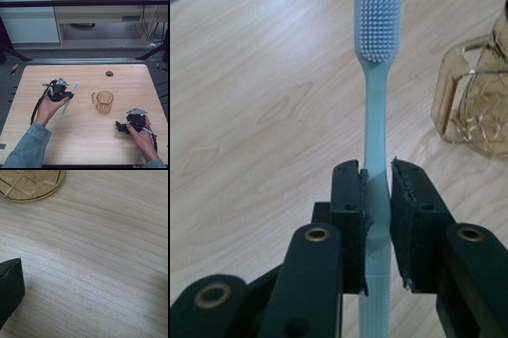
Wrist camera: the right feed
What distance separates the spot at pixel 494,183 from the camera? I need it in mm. 228
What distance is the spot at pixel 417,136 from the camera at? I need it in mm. 248
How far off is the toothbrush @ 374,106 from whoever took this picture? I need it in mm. 104
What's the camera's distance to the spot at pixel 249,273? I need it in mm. 201
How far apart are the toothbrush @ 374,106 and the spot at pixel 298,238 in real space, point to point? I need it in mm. 54
